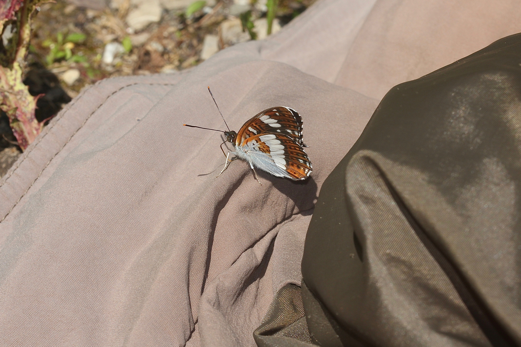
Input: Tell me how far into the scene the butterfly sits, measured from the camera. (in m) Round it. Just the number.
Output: 0.18
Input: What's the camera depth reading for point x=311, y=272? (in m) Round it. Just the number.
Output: 0.15
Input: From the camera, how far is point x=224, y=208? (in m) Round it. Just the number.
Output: 0.17
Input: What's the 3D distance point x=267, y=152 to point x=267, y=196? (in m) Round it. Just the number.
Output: 0.02
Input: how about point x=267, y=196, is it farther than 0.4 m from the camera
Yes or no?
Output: No
